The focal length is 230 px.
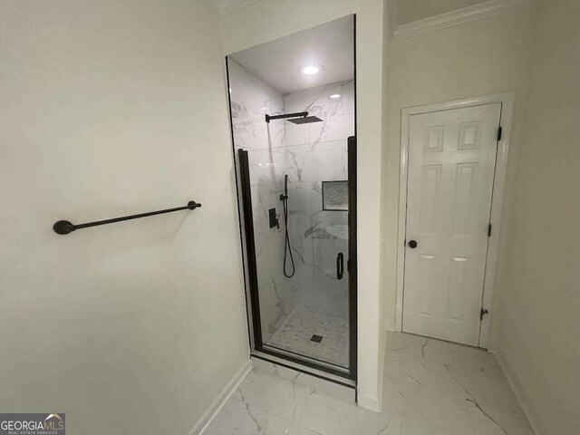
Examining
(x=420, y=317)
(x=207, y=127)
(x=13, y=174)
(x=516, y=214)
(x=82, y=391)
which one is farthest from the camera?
(x=420, y=317)

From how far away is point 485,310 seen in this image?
1.98 metres

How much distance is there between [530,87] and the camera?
1616 mm

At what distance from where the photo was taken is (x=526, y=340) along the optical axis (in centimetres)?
154

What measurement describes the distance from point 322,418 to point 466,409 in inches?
38.2

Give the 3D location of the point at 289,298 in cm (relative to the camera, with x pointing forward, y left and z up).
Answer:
(252, 1, -90)

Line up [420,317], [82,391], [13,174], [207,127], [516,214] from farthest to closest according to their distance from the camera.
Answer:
[420,317], [516,214], [207,127], [82,391], [13,174]

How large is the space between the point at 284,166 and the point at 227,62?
1.00m

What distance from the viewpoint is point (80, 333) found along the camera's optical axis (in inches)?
33.9

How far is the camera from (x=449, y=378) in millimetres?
1761

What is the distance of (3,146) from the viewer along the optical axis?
0.68 meters

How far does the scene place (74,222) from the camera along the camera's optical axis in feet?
2.76

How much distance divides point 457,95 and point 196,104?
1.98 metres

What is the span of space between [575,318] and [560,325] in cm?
13

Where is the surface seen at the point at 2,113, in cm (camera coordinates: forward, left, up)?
(67, 85, 31)

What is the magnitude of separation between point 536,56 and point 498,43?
0.84ft

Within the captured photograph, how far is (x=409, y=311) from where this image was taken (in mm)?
2268

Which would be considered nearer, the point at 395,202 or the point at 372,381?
the point at 372,381

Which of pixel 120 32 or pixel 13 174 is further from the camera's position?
pixel 120 32

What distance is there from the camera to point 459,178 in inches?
74.9

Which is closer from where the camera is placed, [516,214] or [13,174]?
[13,174]

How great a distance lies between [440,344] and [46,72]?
3.12 meters

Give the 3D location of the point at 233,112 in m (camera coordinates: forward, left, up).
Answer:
(1.69, 0.42, 0.78)
